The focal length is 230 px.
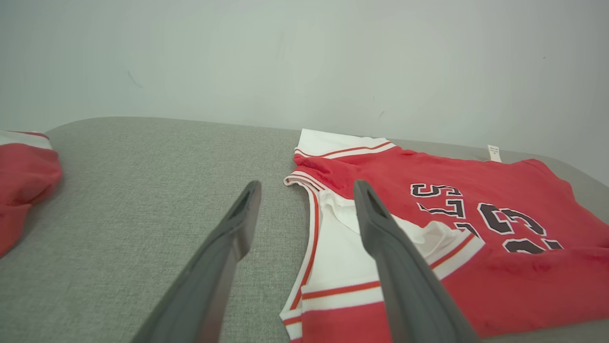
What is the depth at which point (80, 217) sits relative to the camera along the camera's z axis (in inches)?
7.30

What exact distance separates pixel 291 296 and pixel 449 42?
59.6 centimetres

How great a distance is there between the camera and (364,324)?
0.138 meters

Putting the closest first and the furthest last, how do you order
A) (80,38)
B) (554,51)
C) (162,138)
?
(162,138) < (80,38) < (554,51)

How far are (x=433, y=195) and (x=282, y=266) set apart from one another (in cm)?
18.8

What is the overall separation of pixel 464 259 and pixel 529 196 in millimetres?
212

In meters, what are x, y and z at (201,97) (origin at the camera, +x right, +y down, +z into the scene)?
(-0.227, -0.148, 0.514)

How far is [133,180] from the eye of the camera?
0.753ft

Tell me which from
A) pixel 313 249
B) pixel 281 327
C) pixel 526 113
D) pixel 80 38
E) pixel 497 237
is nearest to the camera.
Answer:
pixel 281 327

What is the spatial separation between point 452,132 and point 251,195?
677 mm

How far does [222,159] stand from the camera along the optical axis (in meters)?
0.279

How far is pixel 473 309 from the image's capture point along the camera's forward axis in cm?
15.4

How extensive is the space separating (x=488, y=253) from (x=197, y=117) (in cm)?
55.7

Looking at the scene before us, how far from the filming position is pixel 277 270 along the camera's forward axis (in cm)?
16.9

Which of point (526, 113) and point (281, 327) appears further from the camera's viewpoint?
point (526, 113)

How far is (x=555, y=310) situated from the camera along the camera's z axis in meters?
0.163

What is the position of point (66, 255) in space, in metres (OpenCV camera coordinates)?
(-0.170, 0.065, 0.158)

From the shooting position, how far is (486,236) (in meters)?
0.219

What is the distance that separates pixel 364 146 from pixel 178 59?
417 mm

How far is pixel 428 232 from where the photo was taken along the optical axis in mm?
199

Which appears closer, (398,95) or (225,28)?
(225,28)

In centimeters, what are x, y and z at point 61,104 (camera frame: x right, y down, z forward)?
(-53.7, -13.3, 48.9)

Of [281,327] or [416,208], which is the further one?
[416,208]
